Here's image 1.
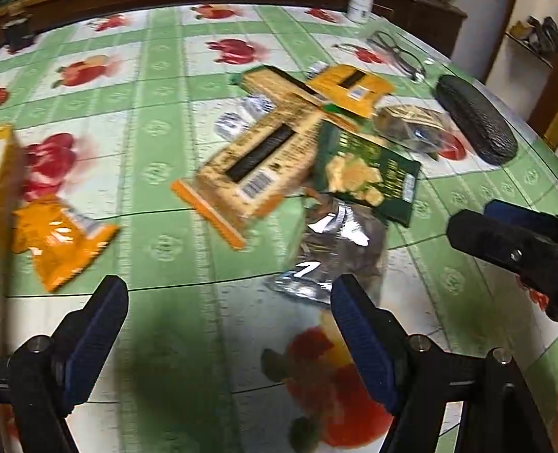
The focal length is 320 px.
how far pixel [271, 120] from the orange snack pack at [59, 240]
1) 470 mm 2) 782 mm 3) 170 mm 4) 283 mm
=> 3)
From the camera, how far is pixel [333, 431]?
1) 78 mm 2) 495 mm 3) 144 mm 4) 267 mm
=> 3)
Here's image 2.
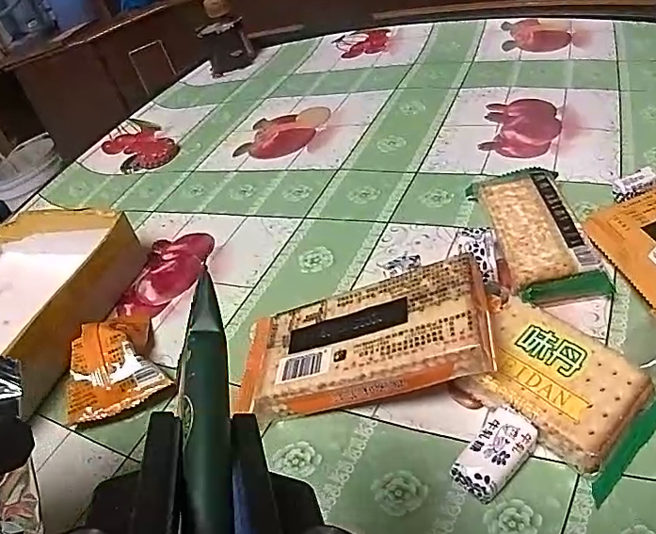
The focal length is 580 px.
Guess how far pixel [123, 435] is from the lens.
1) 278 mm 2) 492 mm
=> 1)
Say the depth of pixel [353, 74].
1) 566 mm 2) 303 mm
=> 1)
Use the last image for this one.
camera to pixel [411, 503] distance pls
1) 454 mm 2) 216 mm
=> 2)
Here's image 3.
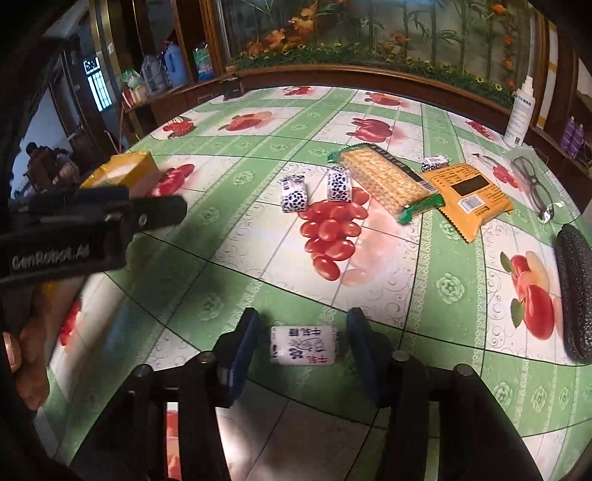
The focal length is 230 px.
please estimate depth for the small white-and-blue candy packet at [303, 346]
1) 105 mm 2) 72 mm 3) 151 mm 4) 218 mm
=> 1)
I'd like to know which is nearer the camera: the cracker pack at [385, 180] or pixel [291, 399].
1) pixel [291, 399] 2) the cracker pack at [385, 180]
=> 1)
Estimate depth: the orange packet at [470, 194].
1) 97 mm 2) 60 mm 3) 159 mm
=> 3)
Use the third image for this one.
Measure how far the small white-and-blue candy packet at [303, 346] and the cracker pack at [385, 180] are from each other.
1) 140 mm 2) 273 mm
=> 1)
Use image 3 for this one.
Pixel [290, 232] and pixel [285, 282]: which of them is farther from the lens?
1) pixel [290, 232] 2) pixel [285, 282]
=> 1)
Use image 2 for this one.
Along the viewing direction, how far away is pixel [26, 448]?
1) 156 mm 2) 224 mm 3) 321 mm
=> 1)
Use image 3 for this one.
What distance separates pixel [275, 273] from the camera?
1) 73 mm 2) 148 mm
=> 2)
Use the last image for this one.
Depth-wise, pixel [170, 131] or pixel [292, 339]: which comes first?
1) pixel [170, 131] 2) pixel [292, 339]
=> 2)
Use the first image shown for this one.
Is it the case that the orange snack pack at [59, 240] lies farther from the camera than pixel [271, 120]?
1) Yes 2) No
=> 2)
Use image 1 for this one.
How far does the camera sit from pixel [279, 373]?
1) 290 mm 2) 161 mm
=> 2)
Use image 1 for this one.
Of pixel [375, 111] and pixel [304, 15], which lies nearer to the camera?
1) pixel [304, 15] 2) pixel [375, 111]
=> 2)
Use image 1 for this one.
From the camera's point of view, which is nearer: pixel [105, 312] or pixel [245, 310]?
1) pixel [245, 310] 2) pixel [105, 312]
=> 2)
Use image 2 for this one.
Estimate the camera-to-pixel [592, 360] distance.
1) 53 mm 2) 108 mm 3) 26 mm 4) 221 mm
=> 4)
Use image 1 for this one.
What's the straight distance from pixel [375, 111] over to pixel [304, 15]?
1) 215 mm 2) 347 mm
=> 2)
